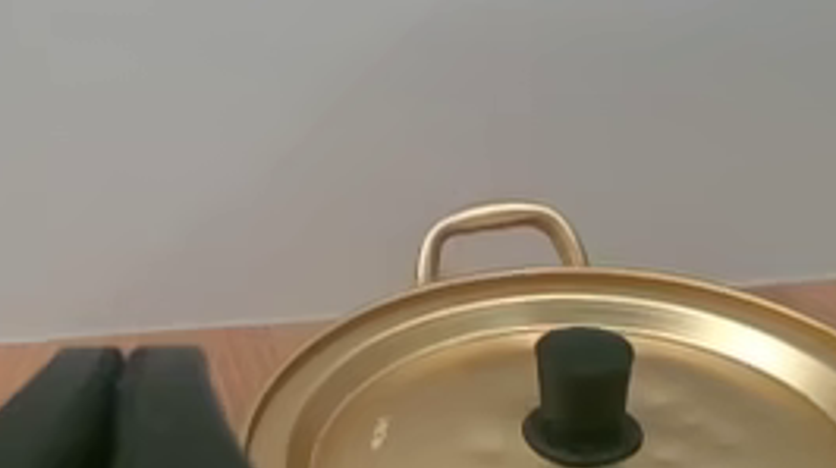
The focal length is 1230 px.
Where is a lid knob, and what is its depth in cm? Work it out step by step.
Position in the image: (579, 425)
Edge pixels: (583, 328), (583, 466)
Size in pixels = 466 − 328 = 138 px
Physical size ≈ 3.3 cm
Distance = focal length × physical size / size in pixels = 1230 × 3.3 / 138 = 29.4 cm
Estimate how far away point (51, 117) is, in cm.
48.6
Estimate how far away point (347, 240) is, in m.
0.507
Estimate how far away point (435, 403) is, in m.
0.327
